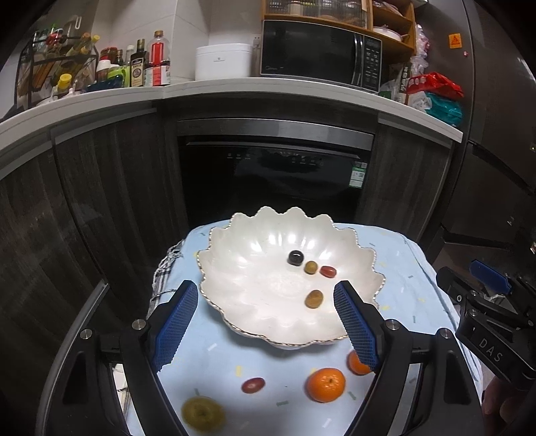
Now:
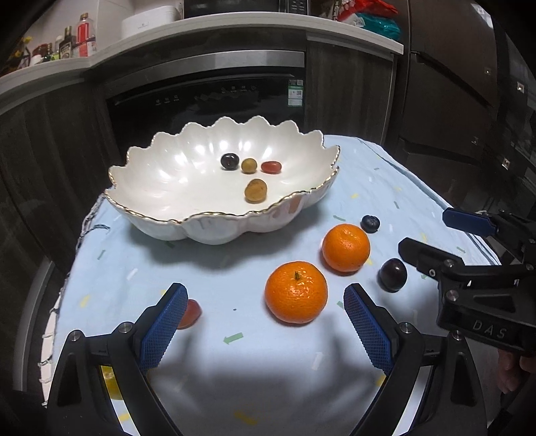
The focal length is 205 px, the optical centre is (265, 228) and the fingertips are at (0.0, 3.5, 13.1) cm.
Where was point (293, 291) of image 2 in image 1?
[326, 388]
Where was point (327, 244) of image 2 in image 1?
[353, 357]
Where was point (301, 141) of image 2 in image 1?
[357, 252]
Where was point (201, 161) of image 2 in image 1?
[271, 251]
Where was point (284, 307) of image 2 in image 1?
[318, 394]
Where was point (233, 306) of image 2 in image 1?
[285, 384]
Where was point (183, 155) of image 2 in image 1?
[257, 242]
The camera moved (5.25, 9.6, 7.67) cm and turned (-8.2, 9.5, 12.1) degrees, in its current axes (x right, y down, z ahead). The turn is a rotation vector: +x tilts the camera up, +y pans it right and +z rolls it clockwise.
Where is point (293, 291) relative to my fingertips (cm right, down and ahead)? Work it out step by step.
In image 1: (326, 388)
Lens distortion: too large to triangulate
Estimated depth ~ 12.7 cm
Right of the camera ~ 1.8 cm
Down from the camera ~ 4.1 cm
Offset = (right, down, depth) - fingertips = (1.8, 4.1, 12.7) - (0.0, 3.5, 13.1) = (1.8, 0.6, -0.4) cm
Between the fingers? yes
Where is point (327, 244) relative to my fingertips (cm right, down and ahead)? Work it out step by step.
In image 1: (353, 357)
Lens distortion: too large to triangulate
Estimated depth ~ 16.9 cm
Right of the camera ~ 5.3 cm
Down from the camera ~ 1.4 cm
Offset = (right, down, depth) - fingertips = (5.3, 1.4, 16.9) - (0.0, 3.5, 13.1) = (5.3, -2.1, 3.8) cm
Between the fingers? no
